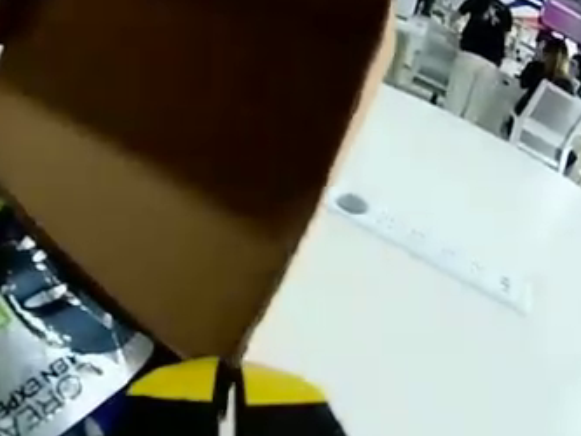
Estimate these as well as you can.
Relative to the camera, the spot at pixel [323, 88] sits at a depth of 129 mm.
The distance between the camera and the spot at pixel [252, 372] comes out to 106 mm.
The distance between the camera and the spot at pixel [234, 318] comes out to 142 mm.
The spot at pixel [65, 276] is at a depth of 170 mm.
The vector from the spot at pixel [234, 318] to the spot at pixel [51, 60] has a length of 188 mm.
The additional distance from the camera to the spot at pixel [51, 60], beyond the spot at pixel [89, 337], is 28 mm.
